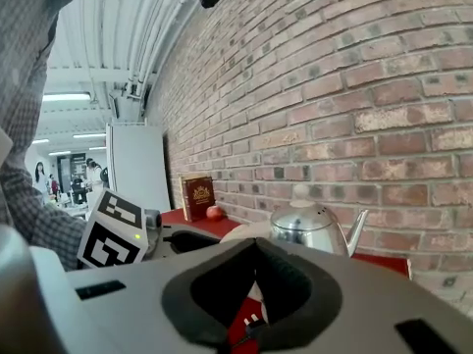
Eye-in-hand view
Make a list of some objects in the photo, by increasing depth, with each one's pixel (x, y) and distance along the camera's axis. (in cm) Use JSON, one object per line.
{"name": "silver metal kettle", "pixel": [305, 222], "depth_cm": 17.5}
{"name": "red apple", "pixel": [215, 213], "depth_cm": 69.8}
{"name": "dark red book", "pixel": [197, 192], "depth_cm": 74.7}

